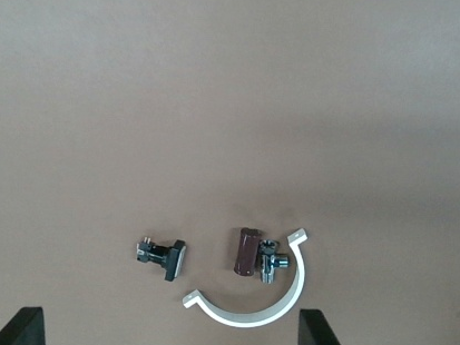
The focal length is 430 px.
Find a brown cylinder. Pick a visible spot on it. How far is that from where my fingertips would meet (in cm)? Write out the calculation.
Where the fingertips would meet: at (171, 333), depth ≈ 16.4 cm
Brown cylinder: at (251, 237), depth ≈ 58.2 cm
Ahead = object depth - fingertip depth = 58.2 - 16.4 = 41.8 cm
Right of the fingertips ≈ 8.1 cm
Down from the fingertips ≈ 2.8 cm
Straight-line distance = √(ahead² + right² + down²) = √(41.8² + 8.1² + 2.8²) = 42.7 cm
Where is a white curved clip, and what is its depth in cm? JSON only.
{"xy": [273, 313], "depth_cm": 61.3}
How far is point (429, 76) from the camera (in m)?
0.550
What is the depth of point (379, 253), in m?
0.607
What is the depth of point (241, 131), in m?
0.574
